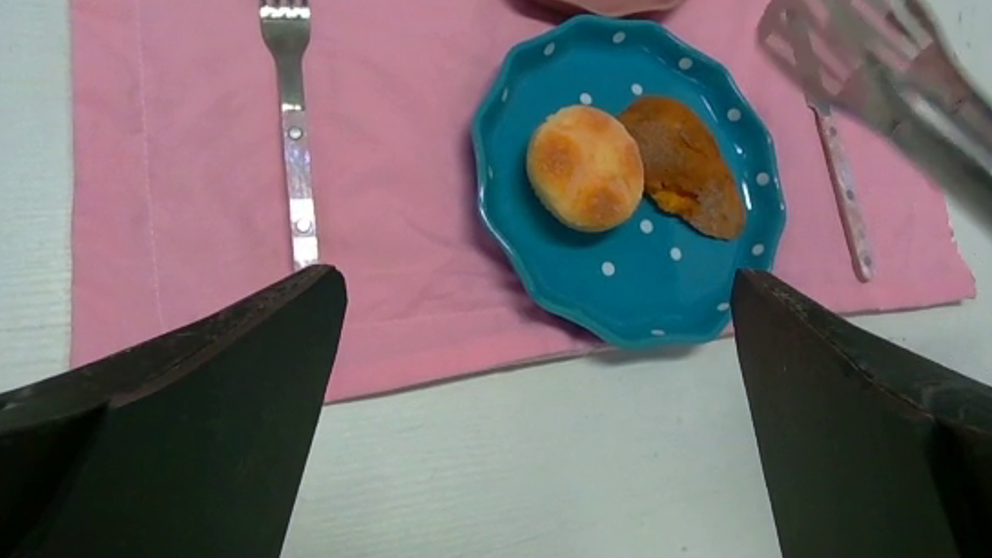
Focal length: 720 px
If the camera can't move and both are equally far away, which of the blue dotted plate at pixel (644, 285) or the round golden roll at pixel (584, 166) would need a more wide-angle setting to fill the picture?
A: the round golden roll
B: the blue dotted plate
B
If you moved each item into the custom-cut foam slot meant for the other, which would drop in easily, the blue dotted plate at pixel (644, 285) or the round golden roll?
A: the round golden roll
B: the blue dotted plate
A
